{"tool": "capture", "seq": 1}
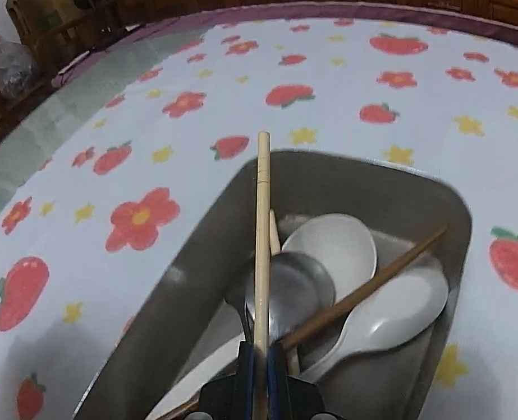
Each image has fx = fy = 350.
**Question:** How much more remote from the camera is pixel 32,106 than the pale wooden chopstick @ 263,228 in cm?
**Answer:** 126 cm

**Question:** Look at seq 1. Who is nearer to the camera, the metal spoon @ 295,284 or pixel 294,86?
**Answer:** The metal spoon @ 295,284

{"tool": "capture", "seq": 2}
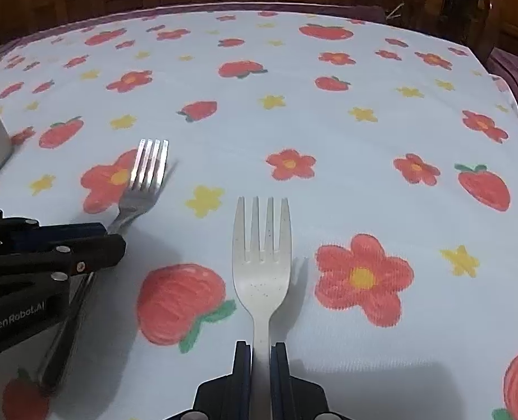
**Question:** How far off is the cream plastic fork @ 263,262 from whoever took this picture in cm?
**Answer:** 15 cm

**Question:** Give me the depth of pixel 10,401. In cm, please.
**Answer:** 13 cm

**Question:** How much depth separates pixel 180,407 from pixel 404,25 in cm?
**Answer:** 61 cm

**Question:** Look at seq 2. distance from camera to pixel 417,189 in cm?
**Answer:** 23 cm

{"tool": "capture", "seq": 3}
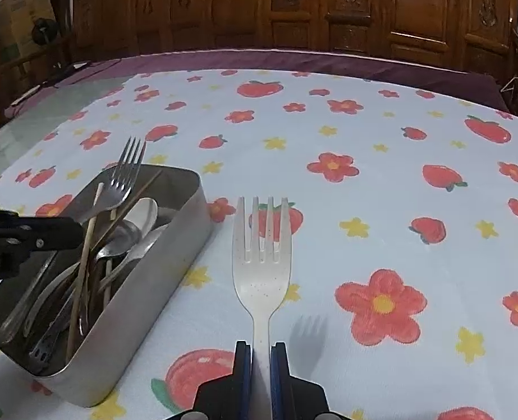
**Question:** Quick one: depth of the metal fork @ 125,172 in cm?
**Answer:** 25 cm

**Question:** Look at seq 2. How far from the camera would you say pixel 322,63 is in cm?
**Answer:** 37 cm

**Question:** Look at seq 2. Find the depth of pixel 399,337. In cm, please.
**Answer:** 15 cm

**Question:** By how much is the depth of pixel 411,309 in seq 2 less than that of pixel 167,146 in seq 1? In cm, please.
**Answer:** 17 cm

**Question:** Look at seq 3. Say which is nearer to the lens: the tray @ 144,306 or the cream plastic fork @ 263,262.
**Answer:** The cream plastic fork

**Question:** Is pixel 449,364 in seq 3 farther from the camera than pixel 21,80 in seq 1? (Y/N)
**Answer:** N

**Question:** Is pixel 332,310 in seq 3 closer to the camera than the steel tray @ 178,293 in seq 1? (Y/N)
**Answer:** N

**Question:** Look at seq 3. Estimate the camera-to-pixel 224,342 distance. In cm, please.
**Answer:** 23 cm

